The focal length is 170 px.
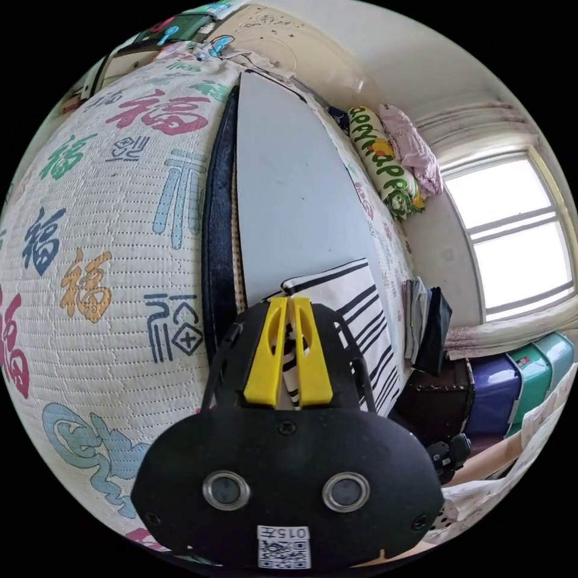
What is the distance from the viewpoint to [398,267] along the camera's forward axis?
0.668 meters

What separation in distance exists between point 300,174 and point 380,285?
0.292 meters

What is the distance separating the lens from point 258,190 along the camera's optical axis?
0.188 metres

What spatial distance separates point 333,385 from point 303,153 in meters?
0.412

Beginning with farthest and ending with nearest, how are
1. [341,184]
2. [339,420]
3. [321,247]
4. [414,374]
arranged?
1. [414,374]
2. [341,184]
3. [321,247]
4. [339,420]

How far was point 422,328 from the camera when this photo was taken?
520 mm

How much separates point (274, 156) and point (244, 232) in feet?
0.572

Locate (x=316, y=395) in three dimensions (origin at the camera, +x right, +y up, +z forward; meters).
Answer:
(0.010, -0.041, 0.061)

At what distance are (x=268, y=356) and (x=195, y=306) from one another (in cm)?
9.2

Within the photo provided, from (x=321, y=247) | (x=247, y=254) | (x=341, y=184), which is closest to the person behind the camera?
(x=247, y=254)

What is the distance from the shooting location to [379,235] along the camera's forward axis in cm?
51.8

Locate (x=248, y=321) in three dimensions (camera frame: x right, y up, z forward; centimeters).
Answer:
(-2.5, -1.6, 9.6)

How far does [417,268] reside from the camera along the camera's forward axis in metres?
1.056

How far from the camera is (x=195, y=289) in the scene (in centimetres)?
13.4

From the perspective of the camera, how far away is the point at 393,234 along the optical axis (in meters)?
0.760

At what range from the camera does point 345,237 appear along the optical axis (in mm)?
301

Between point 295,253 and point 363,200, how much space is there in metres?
0.472

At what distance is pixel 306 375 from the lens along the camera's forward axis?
6.9 centimetres

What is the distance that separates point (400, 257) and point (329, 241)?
72.7 cm

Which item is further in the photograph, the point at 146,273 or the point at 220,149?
the point at 220,149

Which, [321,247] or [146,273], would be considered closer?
[146,273]

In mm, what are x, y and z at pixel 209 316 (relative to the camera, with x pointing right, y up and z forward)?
(-70, -20, 134)

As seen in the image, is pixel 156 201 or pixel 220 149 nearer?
pixel 156 201
